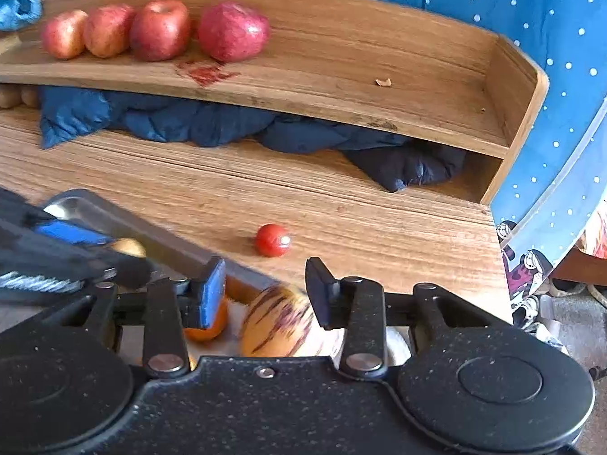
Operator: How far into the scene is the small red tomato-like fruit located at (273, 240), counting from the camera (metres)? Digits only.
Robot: 0.228
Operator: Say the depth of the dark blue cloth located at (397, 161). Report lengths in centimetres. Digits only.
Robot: 28.2
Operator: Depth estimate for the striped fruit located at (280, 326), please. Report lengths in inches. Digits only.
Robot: 5.9
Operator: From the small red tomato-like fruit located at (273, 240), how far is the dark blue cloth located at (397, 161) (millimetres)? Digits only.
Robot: 137
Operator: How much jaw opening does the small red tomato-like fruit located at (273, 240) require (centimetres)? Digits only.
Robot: 2.5
